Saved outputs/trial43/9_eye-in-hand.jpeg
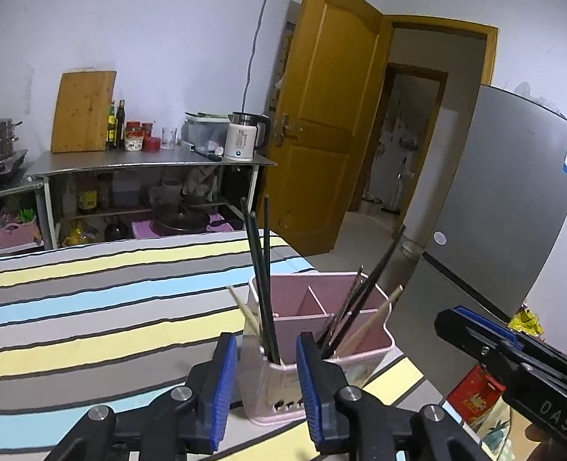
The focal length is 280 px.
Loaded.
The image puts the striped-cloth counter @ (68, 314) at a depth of 0.31 metres.
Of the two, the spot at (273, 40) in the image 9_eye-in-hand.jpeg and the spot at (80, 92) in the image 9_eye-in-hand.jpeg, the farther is the spot at (273, 40) in the image 9_eye-in-hand.jpeg.
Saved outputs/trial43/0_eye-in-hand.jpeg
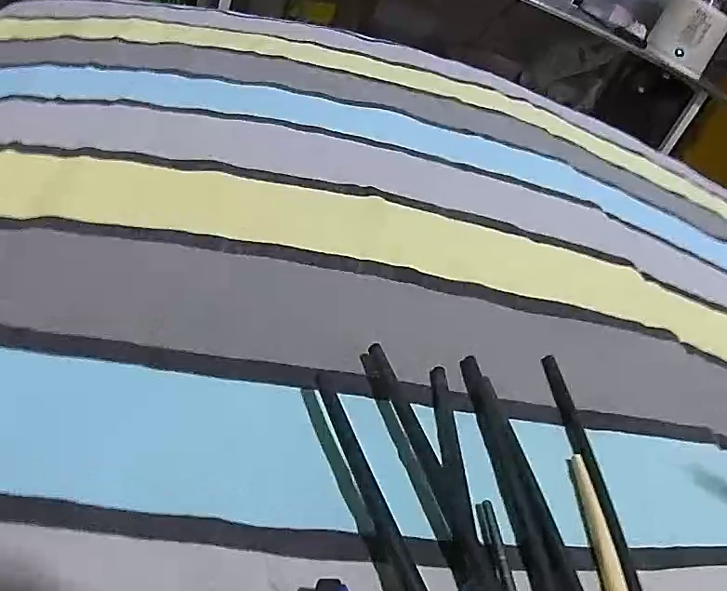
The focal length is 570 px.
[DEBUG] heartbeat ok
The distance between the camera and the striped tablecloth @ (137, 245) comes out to 0.18 metres.
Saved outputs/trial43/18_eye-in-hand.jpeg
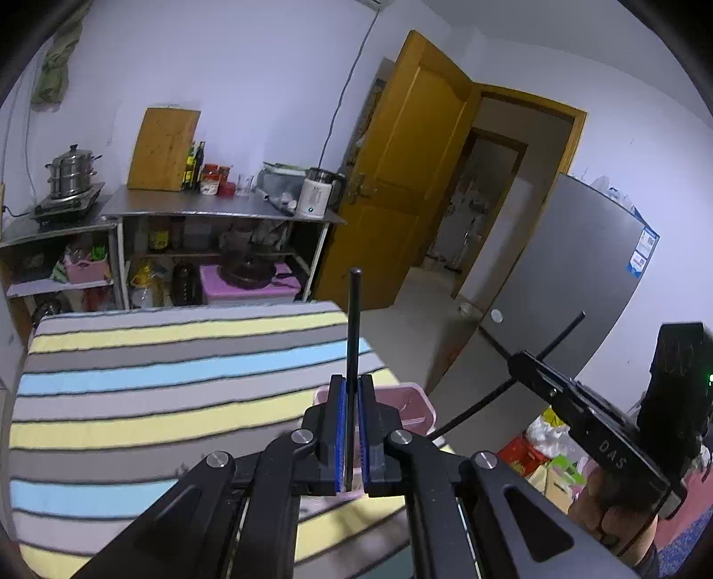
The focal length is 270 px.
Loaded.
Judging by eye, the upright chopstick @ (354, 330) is 0.11 metres from the camera.
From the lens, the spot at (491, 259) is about 2.66 metres away.
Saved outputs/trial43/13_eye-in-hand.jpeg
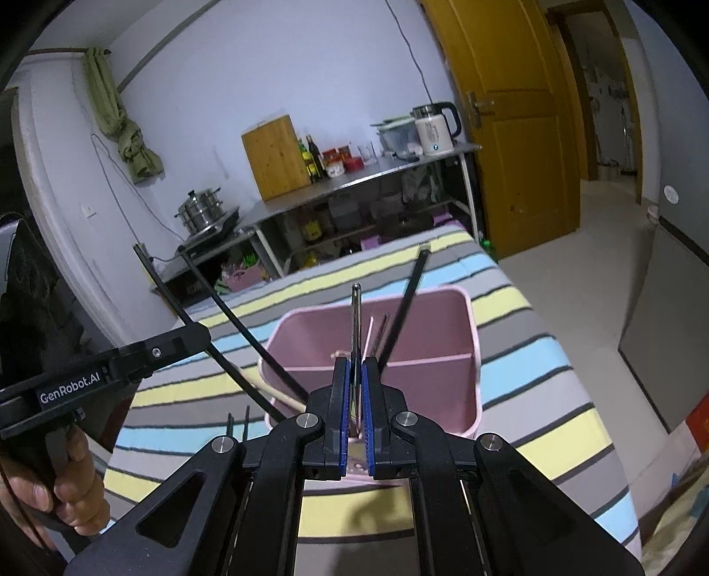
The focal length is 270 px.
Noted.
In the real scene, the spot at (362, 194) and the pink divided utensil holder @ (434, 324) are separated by 1.42 metres, point to point.
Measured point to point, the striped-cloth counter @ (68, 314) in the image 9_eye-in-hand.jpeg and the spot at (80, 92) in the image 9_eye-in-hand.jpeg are 1.30 metres apart.
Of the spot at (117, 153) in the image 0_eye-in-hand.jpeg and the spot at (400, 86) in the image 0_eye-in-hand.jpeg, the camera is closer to the spot at (117, 153) in the image 0_eye-in-hand.jpeg.
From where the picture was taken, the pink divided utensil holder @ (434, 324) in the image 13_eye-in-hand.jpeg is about 0.20 metres away.
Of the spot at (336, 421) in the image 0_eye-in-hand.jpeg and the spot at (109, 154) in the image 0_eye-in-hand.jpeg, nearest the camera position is the spot at (336, 421) in the image 0_eye-in-hand.jpeg.
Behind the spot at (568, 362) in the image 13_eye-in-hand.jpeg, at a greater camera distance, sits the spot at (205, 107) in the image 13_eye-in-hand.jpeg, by 0.93 metres.
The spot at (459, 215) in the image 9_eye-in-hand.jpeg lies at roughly 0.93 metres from the camera.
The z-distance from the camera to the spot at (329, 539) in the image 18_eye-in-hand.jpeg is 0.26 metres.
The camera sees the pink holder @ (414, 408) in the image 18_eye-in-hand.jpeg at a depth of 0.35 metres.
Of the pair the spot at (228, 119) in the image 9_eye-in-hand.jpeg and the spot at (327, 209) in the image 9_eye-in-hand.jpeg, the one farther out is the spot at (327, 209) in the image 9_eye-in-hand.jpeg.
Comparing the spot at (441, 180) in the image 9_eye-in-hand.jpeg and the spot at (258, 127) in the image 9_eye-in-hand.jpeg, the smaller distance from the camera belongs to the spot at (258, 127) in the image 9_eye-in-hand.jpeg.
